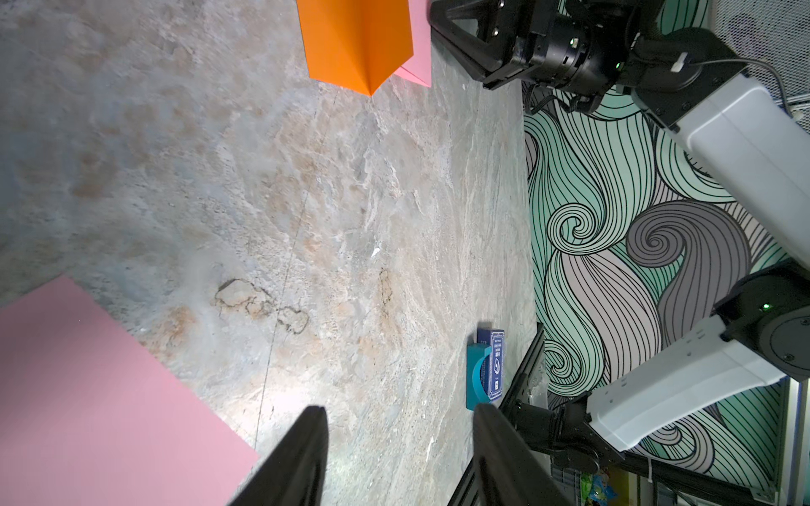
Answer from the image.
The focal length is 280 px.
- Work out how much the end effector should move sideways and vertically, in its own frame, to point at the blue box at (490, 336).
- right by 12.5 centimeters and down by 17.8 centimeters
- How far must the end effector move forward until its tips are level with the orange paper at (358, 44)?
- 20.4 centimeters
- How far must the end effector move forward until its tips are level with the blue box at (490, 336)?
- 23.9 centimeters
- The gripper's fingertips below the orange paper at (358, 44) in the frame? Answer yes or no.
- yes
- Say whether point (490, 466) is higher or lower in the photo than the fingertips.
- lower
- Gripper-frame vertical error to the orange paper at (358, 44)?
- up by 12.7 centimeters
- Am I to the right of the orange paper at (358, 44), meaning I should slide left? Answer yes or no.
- yes
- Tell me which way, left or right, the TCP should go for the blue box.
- right
